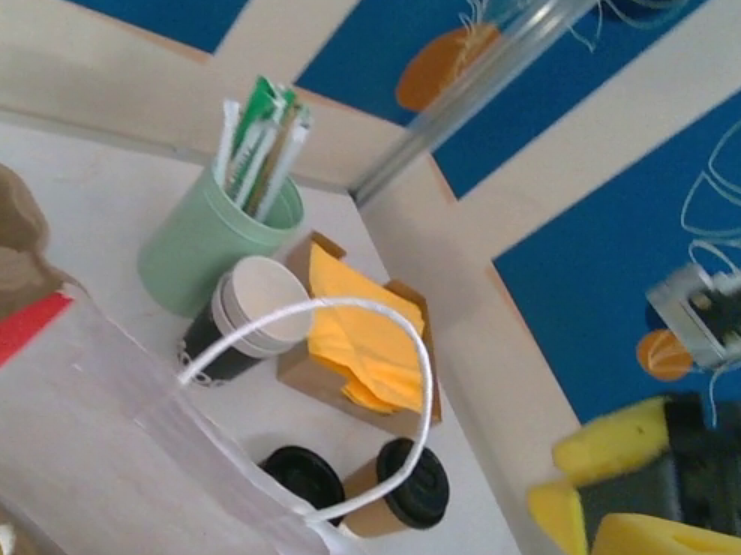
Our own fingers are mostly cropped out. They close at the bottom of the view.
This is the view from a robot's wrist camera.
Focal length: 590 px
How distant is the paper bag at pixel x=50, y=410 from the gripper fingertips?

Around 9.5 inches

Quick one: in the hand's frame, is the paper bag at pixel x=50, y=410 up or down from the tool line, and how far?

Down by 3.8 inches

